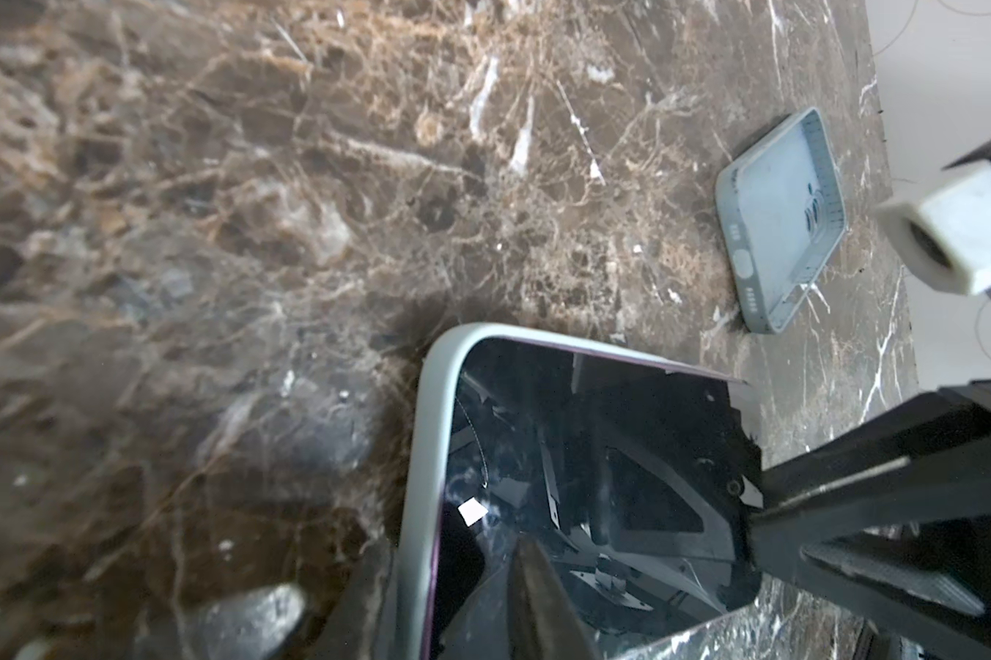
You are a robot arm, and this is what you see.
(1) You're trying to reach the phone seen at (580, 443). Move left or right?
Solution: right
(2) Guess how far the phone seen at (580, 443) is from the lens. (in millimeters) Roughly is fine.
Solution: 124 mm
